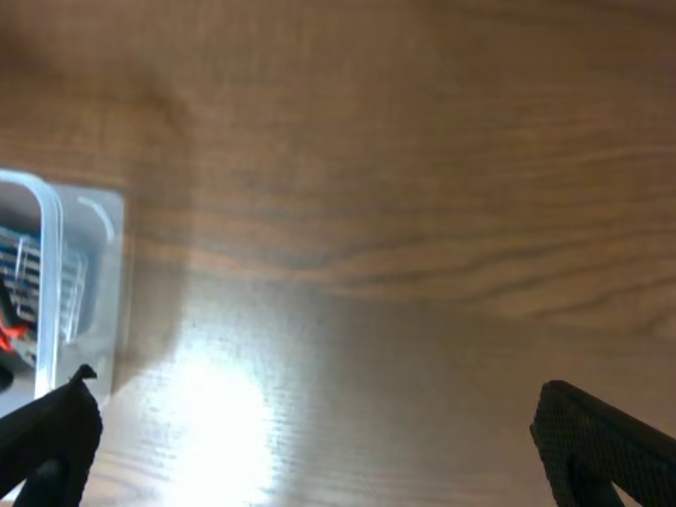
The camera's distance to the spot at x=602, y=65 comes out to twenty-nine centimetres.
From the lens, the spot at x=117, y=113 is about thirty-two centimetres away.
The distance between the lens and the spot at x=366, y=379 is thirty-three centimetres.
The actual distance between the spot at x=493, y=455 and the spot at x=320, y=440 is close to twelve centimetres.
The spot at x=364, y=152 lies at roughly thirty-one centimetres from the camera.
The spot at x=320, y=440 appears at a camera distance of thirty-four centimetres.
